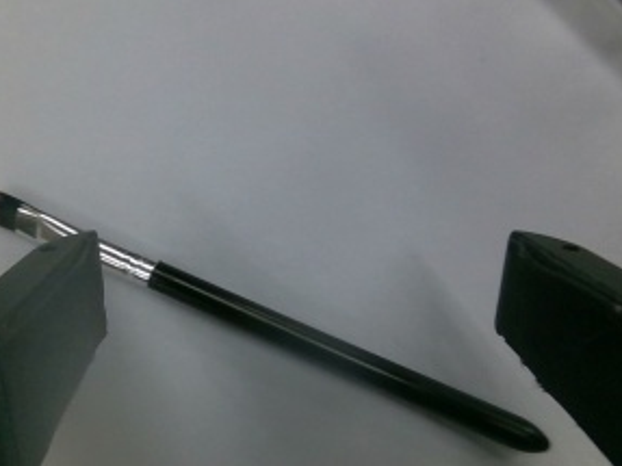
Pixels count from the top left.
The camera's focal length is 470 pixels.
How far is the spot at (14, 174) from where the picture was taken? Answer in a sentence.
That's 0.123 metres.

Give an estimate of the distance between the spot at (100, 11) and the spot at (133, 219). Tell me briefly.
Approximately 0.069 metres.

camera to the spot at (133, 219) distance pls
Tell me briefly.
Around 0.123 metres.

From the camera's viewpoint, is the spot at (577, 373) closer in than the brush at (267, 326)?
yes

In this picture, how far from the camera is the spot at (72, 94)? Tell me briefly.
Somewhere near 0.130 metres.

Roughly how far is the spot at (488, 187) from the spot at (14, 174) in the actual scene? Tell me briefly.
Roughly 0.132 metres in a straight line.

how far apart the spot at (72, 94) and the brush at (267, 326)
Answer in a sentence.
I get 0.088 metres.

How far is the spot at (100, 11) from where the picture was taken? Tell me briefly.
About 0.138 metres from the camera.

